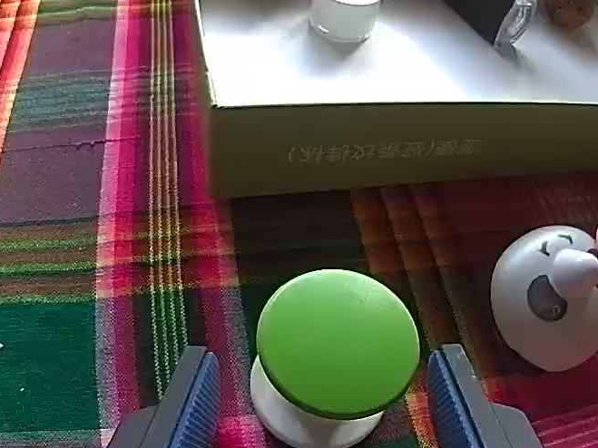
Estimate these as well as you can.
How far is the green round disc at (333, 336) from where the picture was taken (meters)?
Approx. 0.110 meters.
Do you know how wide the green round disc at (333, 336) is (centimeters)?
Approx. 3.3 centimeters.
